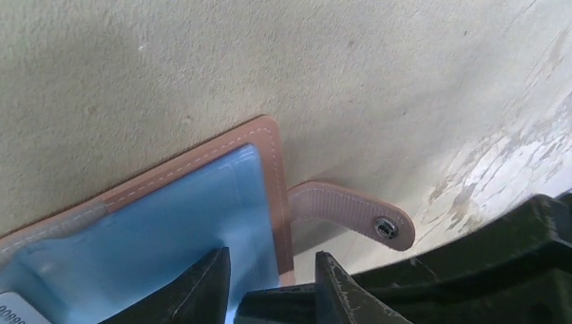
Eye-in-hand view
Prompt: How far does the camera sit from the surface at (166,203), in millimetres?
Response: 126

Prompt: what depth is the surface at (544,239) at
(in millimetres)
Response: 112

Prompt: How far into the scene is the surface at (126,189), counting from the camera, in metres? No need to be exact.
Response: 0.12

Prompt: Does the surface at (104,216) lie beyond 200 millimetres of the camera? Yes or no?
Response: No.

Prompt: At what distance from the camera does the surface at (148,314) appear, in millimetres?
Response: 84

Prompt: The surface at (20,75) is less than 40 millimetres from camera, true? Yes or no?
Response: No.

